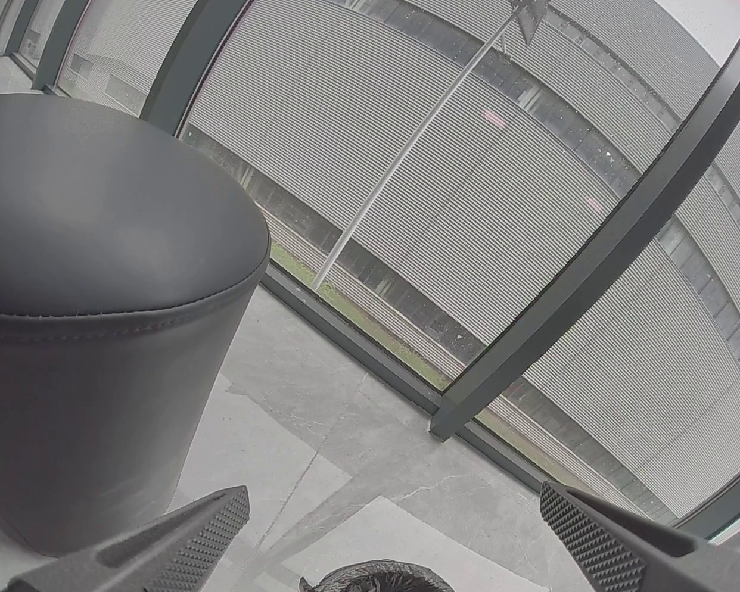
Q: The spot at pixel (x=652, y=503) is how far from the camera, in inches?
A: 32.9 in
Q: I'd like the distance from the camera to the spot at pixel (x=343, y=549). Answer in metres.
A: 0.451 m
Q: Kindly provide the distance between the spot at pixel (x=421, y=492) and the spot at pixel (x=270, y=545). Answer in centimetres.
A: 40.9 cm
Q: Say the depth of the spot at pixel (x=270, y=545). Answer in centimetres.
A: 39.6 cm
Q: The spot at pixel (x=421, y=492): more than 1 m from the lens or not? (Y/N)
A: N
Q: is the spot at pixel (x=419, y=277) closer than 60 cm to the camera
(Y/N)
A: N
